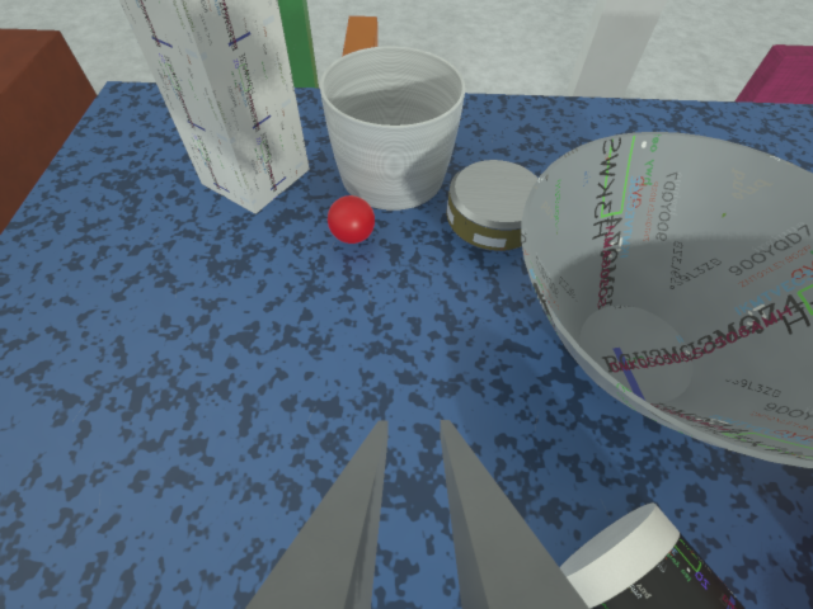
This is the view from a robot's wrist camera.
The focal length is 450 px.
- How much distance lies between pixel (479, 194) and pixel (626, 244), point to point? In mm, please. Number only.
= 121
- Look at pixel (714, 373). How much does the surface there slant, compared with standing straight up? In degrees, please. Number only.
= 34
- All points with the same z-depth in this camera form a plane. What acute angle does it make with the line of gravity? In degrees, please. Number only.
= 56
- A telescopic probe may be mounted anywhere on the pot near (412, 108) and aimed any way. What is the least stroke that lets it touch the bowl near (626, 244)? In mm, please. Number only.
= 101
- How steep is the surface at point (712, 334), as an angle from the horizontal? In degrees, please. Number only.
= 56
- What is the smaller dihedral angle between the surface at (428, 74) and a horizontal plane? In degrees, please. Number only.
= 88
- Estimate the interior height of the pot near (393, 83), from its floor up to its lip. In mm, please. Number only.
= 90
